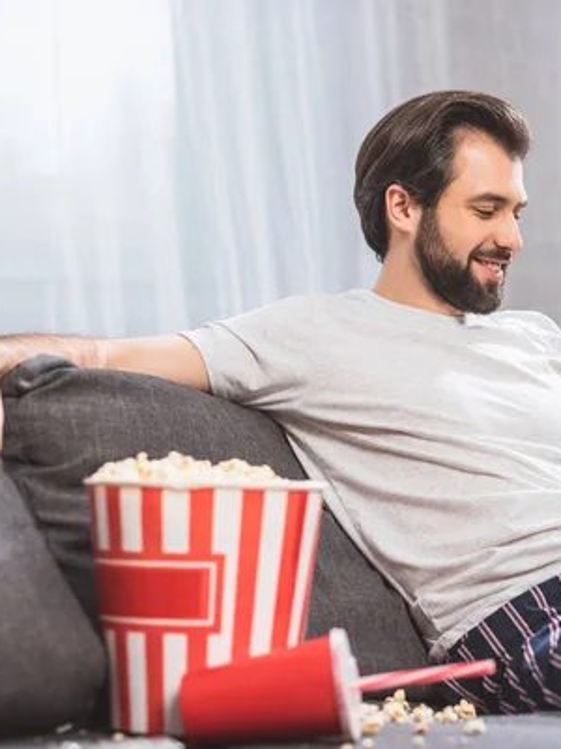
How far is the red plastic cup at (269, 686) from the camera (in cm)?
139.5
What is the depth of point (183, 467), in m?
1.47
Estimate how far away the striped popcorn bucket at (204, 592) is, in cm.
145.2
